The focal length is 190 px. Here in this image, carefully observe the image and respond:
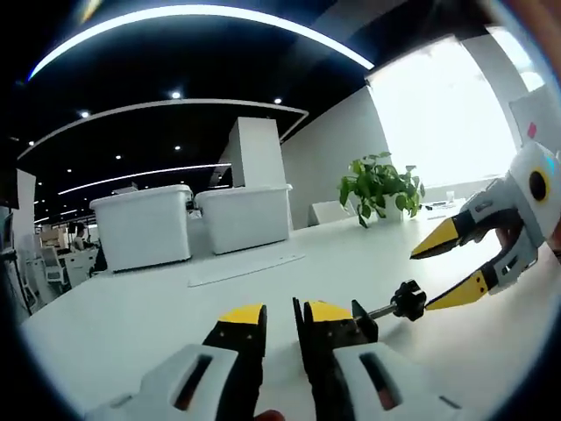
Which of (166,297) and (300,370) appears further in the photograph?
(166,297)

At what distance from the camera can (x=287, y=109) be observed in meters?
3.008

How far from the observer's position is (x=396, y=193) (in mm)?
683

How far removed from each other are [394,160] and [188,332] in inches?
101.60

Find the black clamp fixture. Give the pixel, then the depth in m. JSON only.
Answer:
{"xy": [361, 315], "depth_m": 0.119}

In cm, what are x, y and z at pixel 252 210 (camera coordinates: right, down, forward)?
(-13.7, -1.3, 72.4)

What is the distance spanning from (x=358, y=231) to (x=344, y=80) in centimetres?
284.3

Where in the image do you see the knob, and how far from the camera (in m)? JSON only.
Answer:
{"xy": [408, 300], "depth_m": 0.111}

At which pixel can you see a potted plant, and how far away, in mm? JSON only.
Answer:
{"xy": [379, 184], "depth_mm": 693}

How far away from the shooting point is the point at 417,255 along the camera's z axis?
12.4 centimetres

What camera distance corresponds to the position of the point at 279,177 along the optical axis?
3106mm

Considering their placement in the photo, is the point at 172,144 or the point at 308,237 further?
the point at 172,144

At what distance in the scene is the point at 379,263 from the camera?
30.6cm

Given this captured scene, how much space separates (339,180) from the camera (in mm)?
2993

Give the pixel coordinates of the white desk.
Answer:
[131,307]

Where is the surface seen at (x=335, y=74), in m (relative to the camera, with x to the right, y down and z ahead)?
(0.750, -2.145, 2.188)

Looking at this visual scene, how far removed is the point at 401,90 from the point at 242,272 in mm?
2740

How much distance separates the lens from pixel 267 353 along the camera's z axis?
13.0 cm

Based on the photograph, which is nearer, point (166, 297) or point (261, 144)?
point (166, 297)

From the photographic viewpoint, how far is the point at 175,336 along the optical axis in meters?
0.152

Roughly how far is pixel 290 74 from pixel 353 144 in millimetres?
1453
